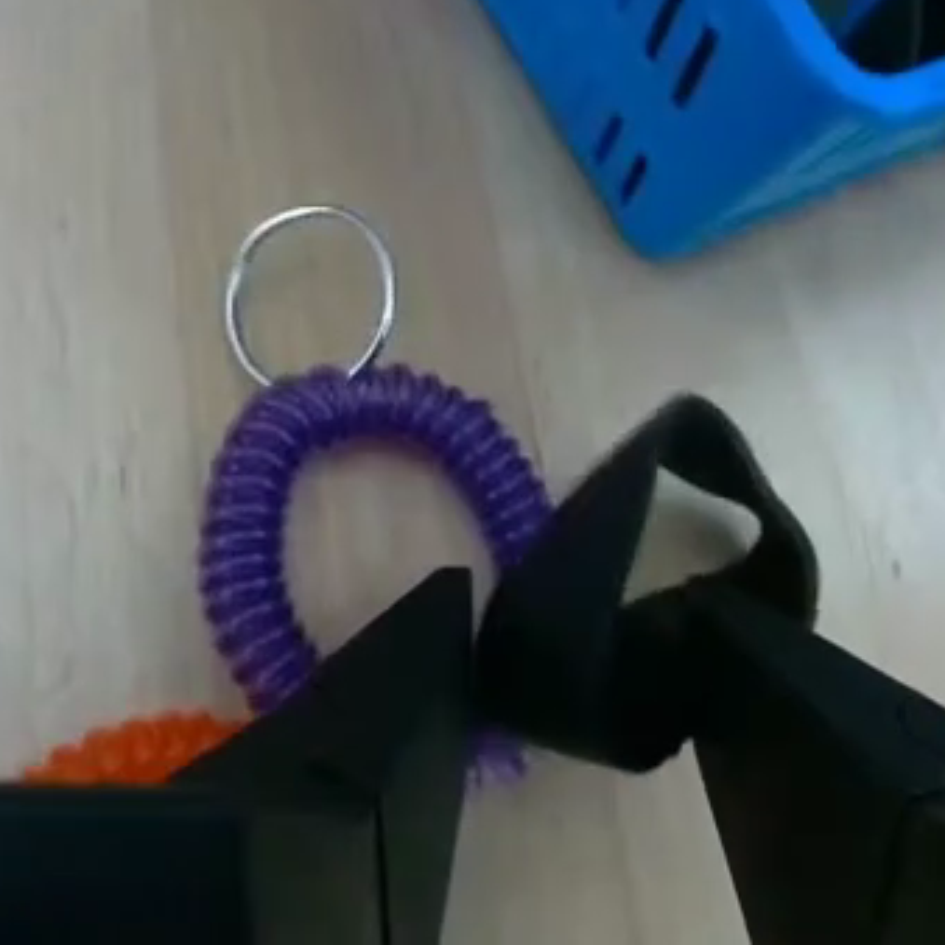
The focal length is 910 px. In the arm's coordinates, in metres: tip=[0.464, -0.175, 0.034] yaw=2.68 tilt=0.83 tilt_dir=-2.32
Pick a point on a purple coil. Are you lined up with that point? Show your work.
Purple coil: pixel (493, 473)
Going straight down, the gripper lands at: (568, 620)
Gap right in the picture ~ -0.004 m
Gap up in the picture ~ 0.027 m
Picture right, in the arm's axes = (cos(yaw), sin(yaw)) = (cos(2.68), sin(2.68)) = (-0.895, 0.445)
Picture up, in the arm's axes = (-sin(yaw), cos(yaw)) = (-0.445, -0.895)
Move = gap right * picture right + gap up * picture up = -0.004 * (-0.895, 0.445) + 0.027 * (-0.445, -0.895) = (-0.008, -0.026) m
Target = tip + move = (0.464, -0.175) + (-0.008, -0.026) = (0.456, -0.201) m
Length of the move = sqrt((-0.008)**2 + (-0.026)**2) = 0.027 m
Lined up (within 0.02 m)? 0.027 >= 0.02, so no
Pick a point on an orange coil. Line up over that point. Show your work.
Orange coil: pixel (130, 753)
Going straight down, the gripper lands at: (568, 620)
Gap right in the picture ~ -0.050 m
Gap up in the picture ~ -0.014 m
Picture right, in the arm's axes = (cos(yaw), sin(yaw)) = (cos(2.68), sin(2.68)) = (-0.895, 0.445)
Picture up, in the arm's axes = (-sin(yaw), cos(yaw)) = (-0.445, -0.895)
Move = gap right * picture right + gap up * picture up = -0.050 * (-0.895, 0.445) + (-0.014) * (-0.445, -0.895) = (0.051, -0.010) m
Target = tip + move = (0.464, -0.175) + (0.051, -0.010) = (0.515, -0.185) m
Length of the move = sqrt(0.051**2 + (-0.010)**2) = 0.052 m
Lined up before moving (within 0.02 m)? 0.052 >= 0.02, so no
